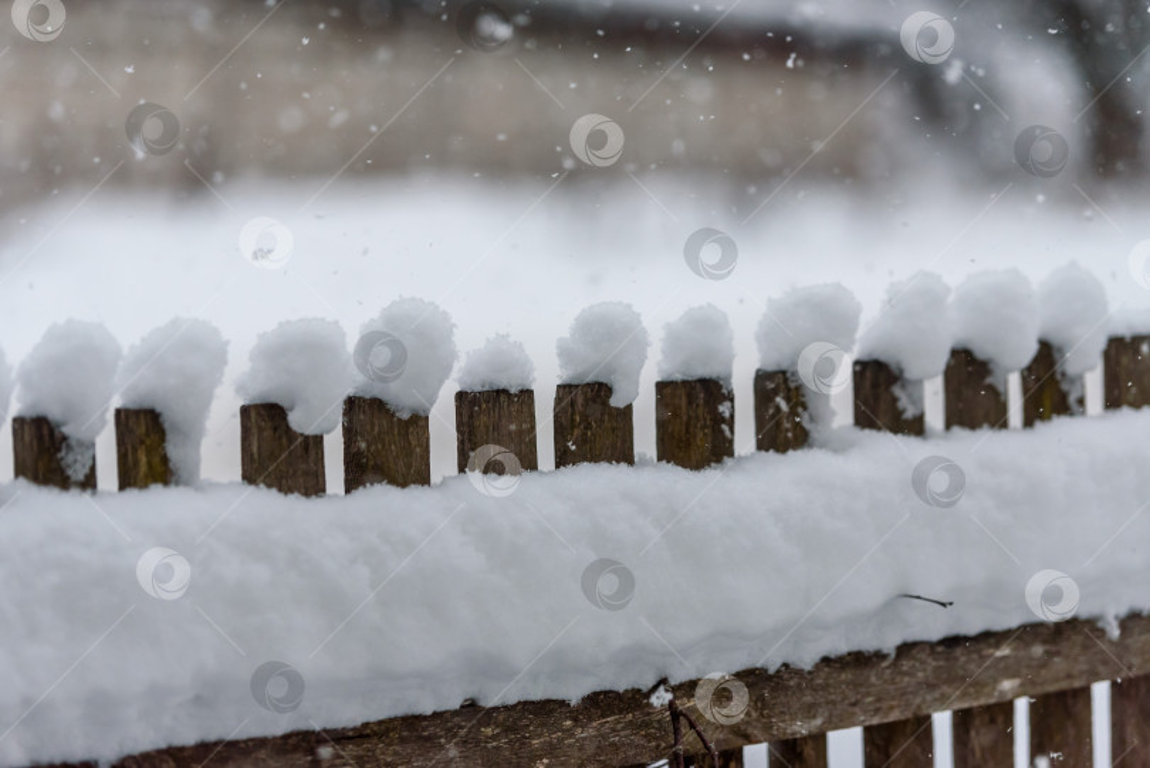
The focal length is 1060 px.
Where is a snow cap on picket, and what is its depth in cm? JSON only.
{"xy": [176, 385], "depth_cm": 89.9}
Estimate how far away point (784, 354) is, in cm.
105.6
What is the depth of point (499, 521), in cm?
90.9
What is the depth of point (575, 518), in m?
0.930
